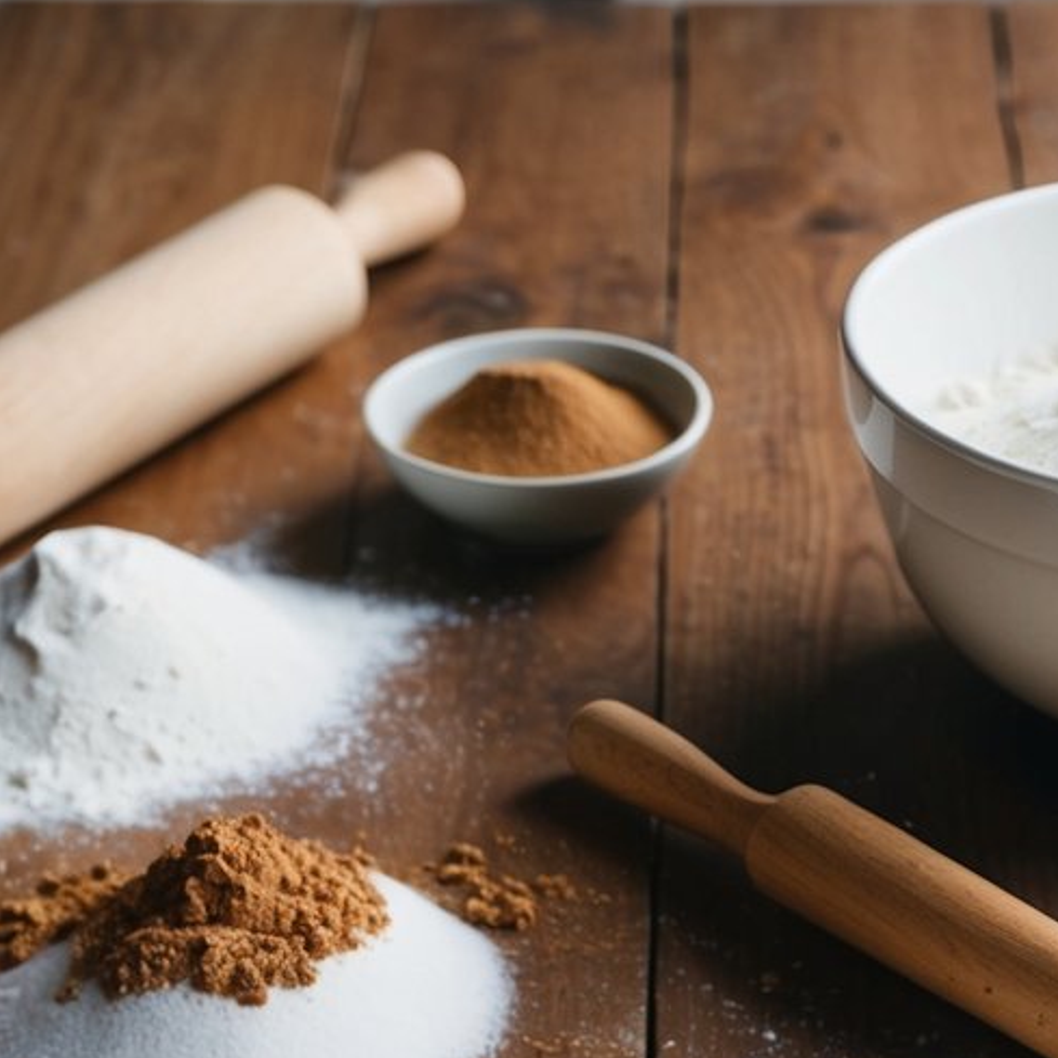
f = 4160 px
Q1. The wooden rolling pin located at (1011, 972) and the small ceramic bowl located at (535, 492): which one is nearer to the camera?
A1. Pretty sure it's the wooden rolling pin.

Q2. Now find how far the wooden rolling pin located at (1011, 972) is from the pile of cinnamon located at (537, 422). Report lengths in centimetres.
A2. About 27.0 cm, straight-line.

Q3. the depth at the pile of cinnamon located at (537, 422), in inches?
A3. Approximately 44.7 in.

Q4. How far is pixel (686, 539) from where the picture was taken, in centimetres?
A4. 114.7 cm.

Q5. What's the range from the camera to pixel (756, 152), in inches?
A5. It's about 54.2 in away.

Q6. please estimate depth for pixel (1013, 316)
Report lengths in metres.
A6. Roughly 1.089 m.

